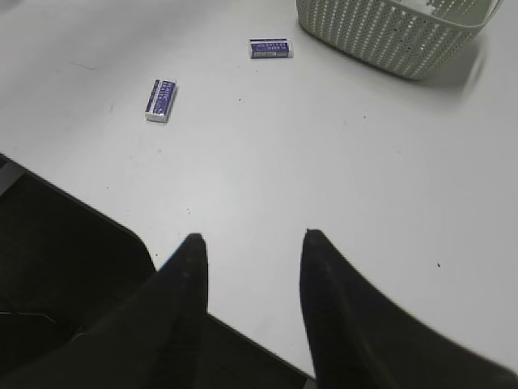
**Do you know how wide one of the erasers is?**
I'd say 2.2 centimeters.

